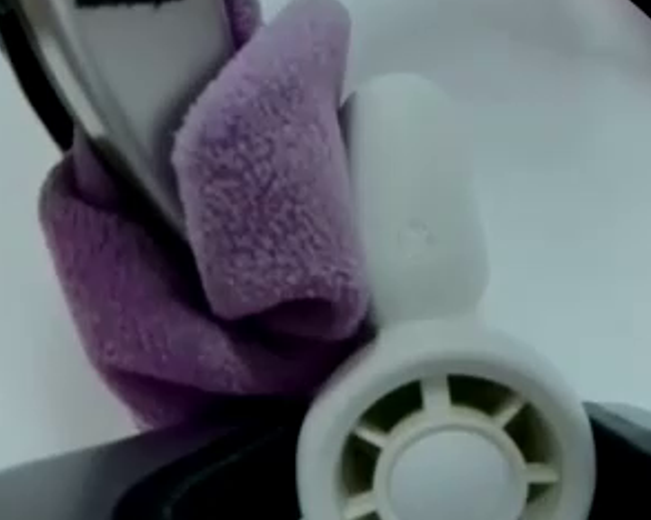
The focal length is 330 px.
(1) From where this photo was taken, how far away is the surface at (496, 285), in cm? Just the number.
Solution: 10.7
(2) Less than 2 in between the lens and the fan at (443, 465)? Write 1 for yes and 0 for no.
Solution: 0
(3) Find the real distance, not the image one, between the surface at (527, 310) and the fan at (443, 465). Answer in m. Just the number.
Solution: 0.062
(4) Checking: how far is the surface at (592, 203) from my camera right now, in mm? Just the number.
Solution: 101
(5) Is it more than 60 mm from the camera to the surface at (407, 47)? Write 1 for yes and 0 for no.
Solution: 1
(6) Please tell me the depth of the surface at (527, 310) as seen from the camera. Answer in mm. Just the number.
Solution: 102
